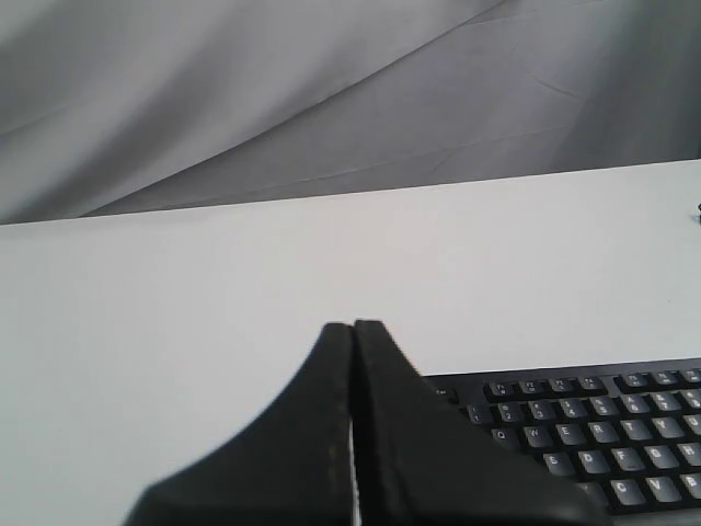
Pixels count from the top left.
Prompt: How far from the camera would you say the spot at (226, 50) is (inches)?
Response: Close to 33.0 inches.

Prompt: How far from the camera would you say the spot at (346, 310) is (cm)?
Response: Depth: 46.0 centimetres.

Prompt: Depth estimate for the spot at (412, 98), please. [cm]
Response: Around 95.8 centimetres.

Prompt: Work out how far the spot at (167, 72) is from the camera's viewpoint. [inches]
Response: Roughly 32.7 inches.

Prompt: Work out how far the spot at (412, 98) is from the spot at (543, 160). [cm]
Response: Looks like 30.7 centimetres.

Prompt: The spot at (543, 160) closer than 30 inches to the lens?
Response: No

